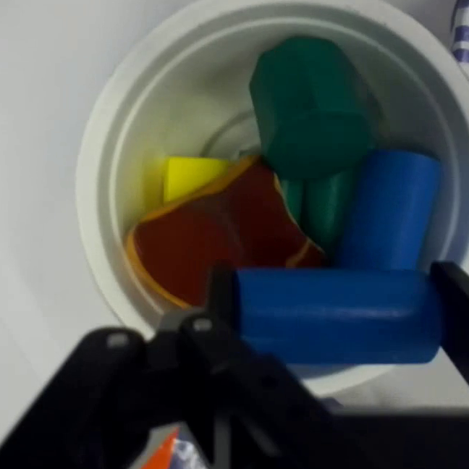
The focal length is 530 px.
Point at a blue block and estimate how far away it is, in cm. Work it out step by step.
Position in the image: (319, 315)
Opposite edges: (338, 364), (339, 270)
Size in the image = √((339 − 338)² + (364 − 270)²) = 94 px
Real size ≈ 2.8 cm
Depth = focal length × real size / size in the image = 530 × 2.8 / 94 = 15.8 cm
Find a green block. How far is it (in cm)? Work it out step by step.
Position in the image: (316, 126)
Opposite edges: (290, 38), (331, 174)
Size in the image = √((331 − 290)² + (174 − 38)²) = 142 px
Real size ≈ 5.5 cm
Depth = focal length × real size / size in the image = 530 × 5.5 / 142 = 20.5 cm
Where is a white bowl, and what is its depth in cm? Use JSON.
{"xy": [171, 111], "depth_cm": 22.9}
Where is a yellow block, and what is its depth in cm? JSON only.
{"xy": [190, 173], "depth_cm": 21.5}
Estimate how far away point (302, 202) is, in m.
0.22
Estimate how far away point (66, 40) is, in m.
0.25
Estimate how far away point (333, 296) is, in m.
0.15
